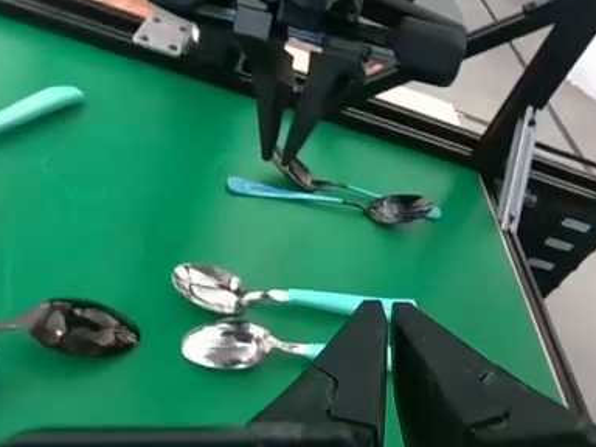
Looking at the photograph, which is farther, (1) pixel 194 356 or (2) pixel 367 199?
(2) pixel 367 199

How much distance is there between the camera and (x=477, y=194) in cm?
59.7

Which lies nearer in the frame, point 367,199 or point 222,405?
point 222,405

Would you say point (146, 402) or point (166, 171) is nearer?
point (146, 402)

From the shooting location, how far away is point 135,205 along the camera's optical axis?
1.339ft

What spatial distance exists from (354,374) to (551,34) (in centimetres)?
58.0

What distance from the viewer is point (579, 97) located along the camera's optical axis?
12.085 feet

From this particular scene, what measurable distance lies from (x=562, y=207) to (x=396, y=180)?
0.909ft

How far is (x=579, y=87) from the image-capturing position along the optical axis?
385.2 cm

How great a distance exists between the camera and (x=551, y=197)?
660mm

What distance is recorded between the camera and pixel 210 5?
1.026 feet

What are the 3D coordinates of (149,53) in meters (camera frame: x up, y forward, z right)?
(0.182, 0.558, -0.158)

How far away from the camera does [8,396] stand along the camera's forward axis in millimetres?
278

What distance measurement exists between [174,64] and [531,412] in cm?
56.7

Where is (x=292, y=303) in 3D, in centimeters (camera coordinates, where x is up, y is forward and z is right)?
(-6.0, 37.9, -0.3)

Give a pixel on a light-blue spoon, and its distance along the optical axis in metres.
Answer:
(331, 197), 0.491 metres

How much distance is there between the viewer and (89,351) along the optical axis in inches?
11.90

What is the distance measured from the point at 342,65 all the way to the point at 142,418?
23.2 cm
